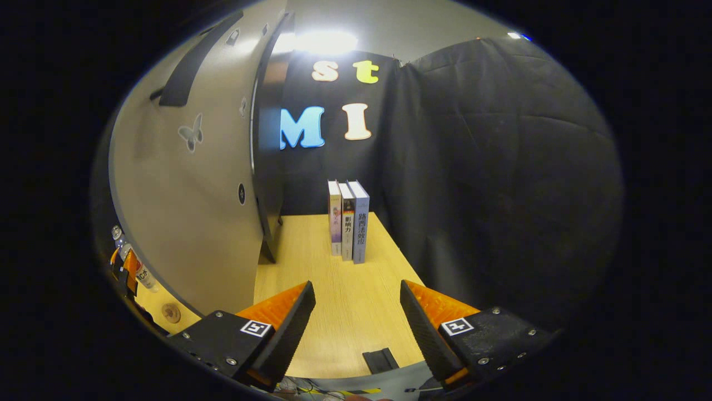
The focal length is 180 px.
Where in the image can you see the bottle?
(144,275)

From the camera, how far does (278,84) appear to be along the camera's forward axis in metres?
0.458

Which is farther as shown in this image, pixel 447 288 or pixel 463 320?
pixel 447 288

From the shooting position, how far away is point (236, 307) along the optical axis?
167mm

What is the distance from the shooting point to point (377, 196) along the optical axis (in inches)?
46.39

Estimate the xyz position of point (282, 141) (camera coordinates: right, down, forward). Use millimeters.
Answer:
(-414, -396, 876)

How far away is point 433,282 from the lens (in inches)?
33.24

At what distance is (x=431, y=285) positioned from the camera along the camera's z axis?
84.5 centimetres

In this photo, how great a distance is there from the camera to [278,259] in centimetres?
54.5

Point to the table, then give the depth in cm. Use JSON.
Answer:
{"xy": [334, 289], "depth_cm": 45.5}

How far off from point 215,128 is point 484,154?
0.865 metres

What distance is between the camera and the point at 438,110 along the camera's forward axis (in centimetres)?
78.8

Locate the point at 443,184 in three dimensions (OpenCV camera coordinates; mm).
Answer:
(440, -115, 829)

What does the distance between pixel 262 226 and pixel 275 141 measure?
364 millimetres

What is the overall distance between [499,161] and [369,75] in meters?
1.149

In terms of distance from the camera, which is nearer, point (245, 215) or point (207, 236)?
point (207, 236)

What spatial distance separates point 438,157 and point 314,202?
75.5 cm

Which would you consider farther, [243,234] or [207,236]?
[243,234]

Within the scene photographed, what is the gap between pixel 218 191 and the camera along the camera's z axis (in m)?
0.196
